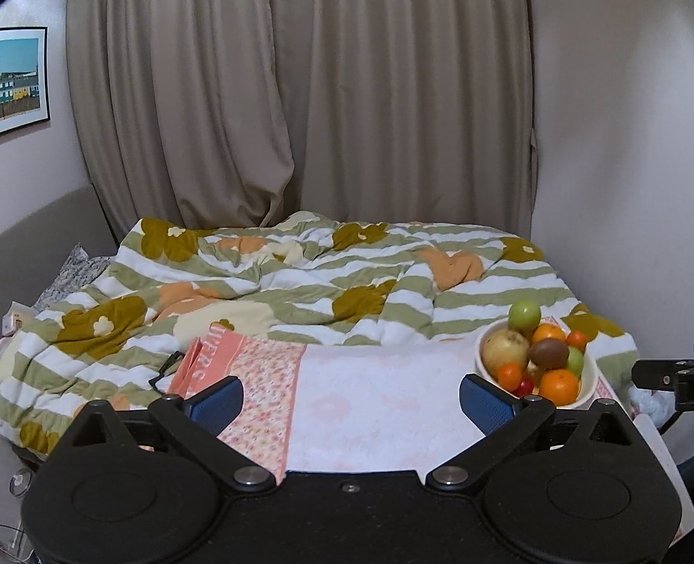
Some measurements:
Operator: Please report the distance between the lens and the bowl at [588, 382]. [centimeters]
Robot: Roughly 38.2 cm from the viewpoint.
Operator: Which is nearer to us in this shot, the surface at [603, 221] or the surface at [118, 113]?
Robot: It looks like the surface at [603, 221] is nearer.
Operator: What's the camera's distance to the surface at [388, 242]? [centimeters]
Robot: Approximately 127.1 cm.
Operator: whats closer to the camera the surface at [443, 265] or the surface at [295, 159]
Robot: It's the surface at [443, 265].
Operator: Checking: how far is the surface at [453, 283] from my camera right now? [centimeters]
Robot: 101.2 cm from the camera.
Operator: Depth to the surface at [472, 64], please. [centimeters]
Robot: Estimated at 118.9 cm.
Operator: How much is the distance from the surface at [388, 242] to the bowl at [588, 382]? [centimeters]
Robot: About 95.6 cm, straight-line.
